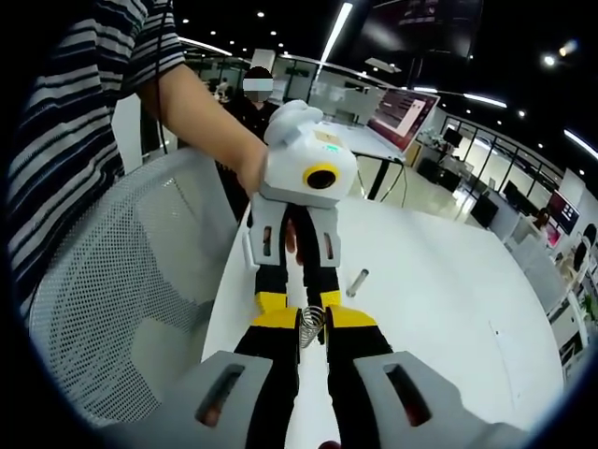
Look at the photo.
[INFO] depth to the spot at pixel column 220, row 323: 213 millimeters
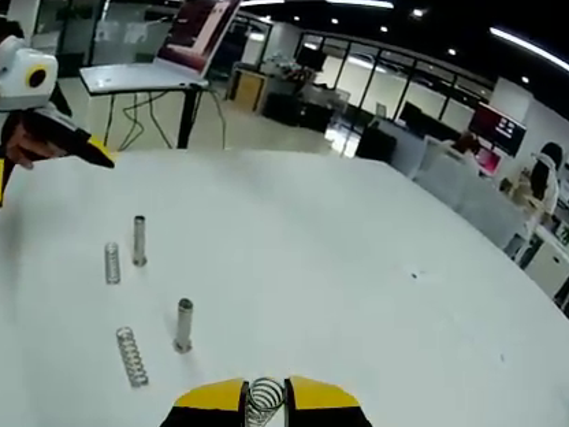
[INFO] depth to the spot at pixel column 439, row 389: 254 millimeters
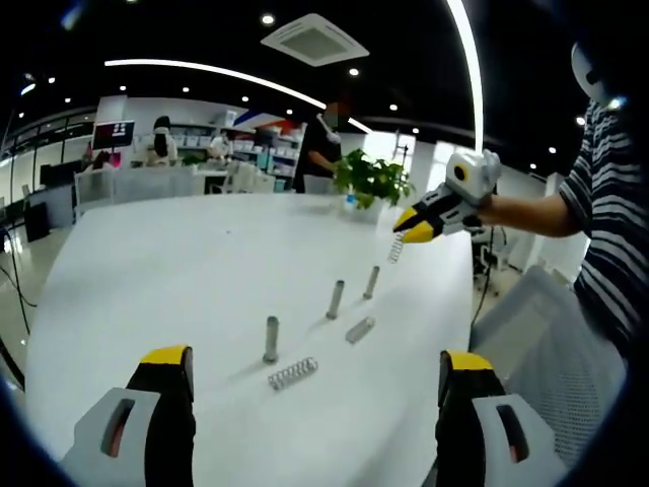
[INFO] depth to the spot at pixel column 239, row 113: 4045 millimeters
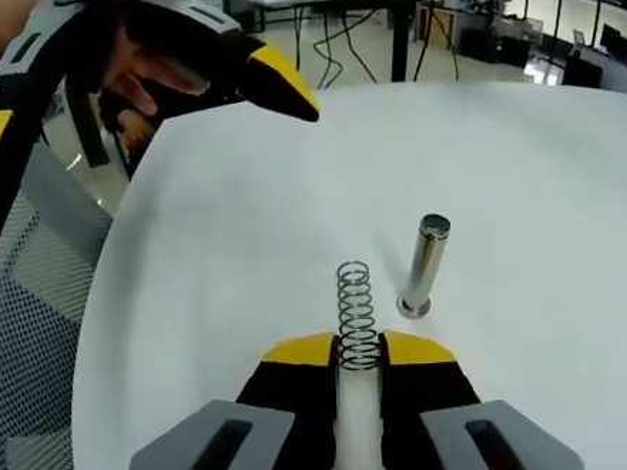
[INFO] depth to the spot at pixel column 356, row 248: 182 millimeters
